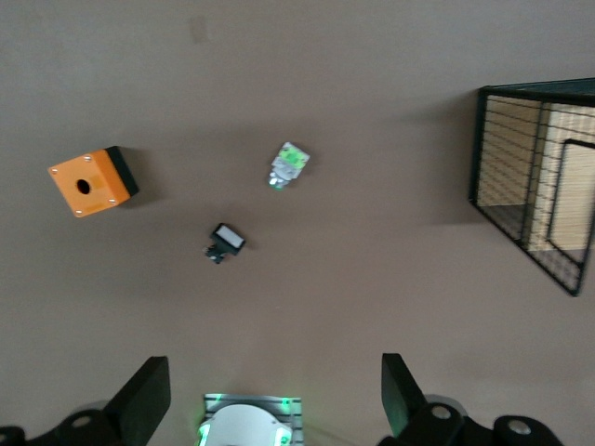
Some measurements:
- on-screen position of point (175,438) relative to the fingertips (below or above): below
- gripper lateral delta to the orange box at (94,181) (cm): 27.3 left
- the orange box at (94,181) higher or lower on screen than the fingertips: higher
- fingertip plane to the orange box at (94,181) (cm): 33.5
